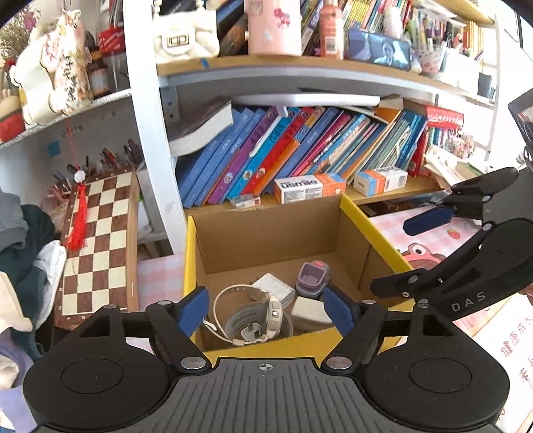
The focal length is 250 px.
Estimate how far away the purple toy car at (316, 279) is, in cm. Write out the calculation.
Real span ≈ 4.9 cm
Opposite edges: (297, 275), (329, 283)
Apparent span = sqrt((329 - 297)^2 + (283 - 275)^2) = 33 px
Distance from the camera = focal length * real span / apparent span = 250 * 4.9 / 33 = 37.1 cm
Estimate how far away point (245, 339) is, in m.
0.279
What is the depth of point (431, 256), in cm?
41.5
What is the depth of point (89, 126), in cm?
51.1
